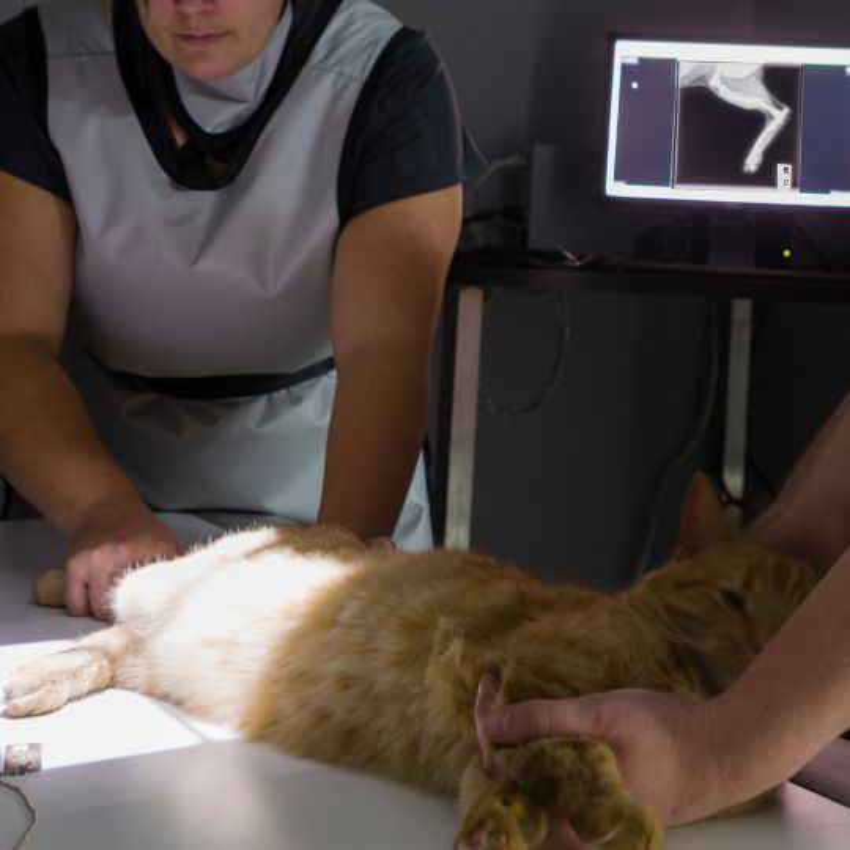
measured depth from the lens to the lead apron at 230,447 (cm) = 254
